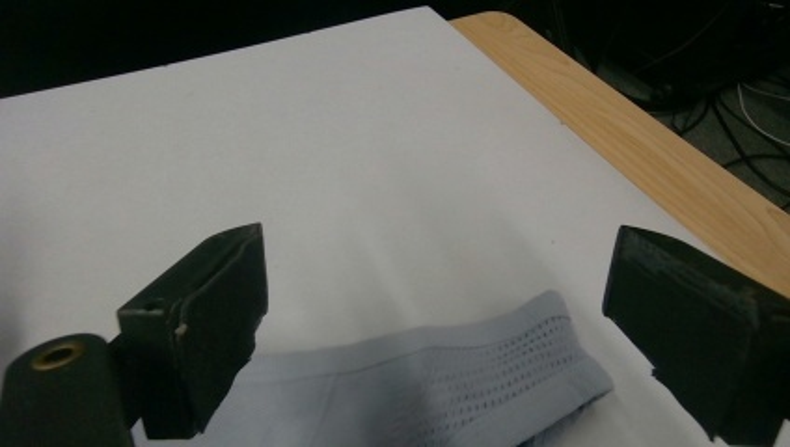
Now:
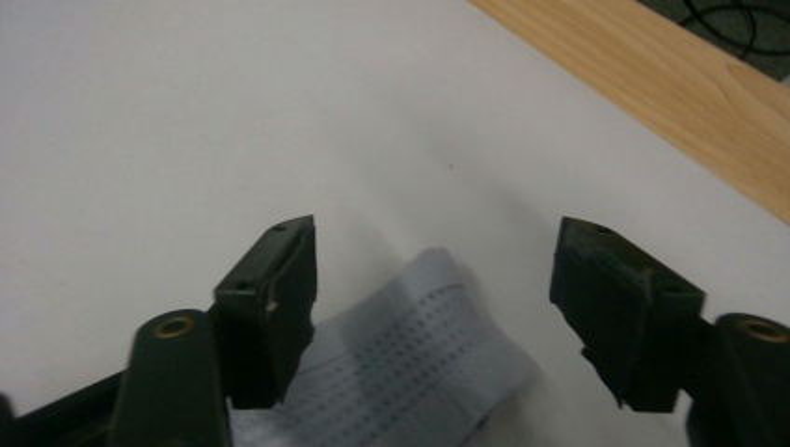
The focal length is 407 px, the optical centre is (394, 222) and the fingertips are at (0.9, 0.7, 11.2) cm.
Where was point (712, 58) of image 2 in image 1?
[755, 201]
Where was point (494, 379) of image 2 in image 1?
[565, 394]
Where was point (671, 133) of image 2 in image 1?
[718, 250]
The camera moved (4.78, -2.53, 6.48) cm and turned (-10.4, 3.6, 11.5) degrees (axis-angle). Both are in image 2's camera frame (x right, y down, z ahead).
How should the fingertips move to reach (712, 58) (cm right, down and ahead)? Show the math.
In image 1: (755, 201)
Lens distortion: small
Corrected for the turn = (755, 201) rotated by (10.4, -3.6, -11.5) degrees = (707, 60)
Shift in x = 707 - 712 = -5 px, too small to triangulate
Depth ≈ 22.0 cm
Right of the camera ≈ 17.4 cm
Down from the camera ≈ -9.0 cm
Offset = (right, down, depth) - fingertips = (17.4, -9.0, 22.0) - (0.9, 0.7, 11.2) = (16.5, -9.7, 10.8) cm
Between the fingers? no
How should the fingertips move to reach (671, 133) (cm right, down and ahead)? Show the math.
In image 1: (718, 250)
Lens distortion: small
Corrected for the turn = (718, 250) rotated by (10.4, -3.6, -11.5) degrees = (675, 116)
Shift in y = 116 - 133 = -17 px
Pixels from centre = 116 - 222 = -106 px
Depth = (focal length × move down - pixels from centre × move ahead) / shift = (407 × (-2.53) - (-106) × 6.48) / (-17) = (-1029.71 - (-686.88)) / (-17) = -342.83 / (-17) = 20.2 cm
Right of the camera ≈ 13.9 cm
Down from the camera ≈ -4.5 cm
Offset = (right, down, depth) - fingertips = (13.9, -4.5, 20.2) - (0.9, 0.7, 11.2) = (13.0, -5.2, 9.0) cm
Between the fingers? no
